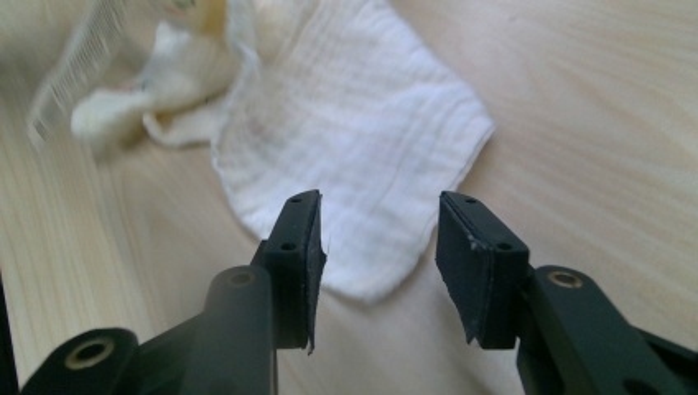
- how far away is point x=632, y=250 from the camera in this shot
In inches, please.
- roughly 4.7 inches
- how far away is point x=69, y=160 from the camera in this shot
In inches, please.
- roughly 8.1 inches
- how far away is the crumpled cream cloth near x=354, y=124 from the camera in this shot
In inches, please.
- roughly 6.2 inches
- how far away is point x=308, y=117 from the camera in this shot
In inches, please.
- roughly 6.9 inches
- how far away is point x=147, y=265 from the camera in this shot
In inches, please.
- roughly 6.0 inches
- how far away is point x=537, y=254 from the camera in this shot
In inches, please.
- roughly 4.9 inches
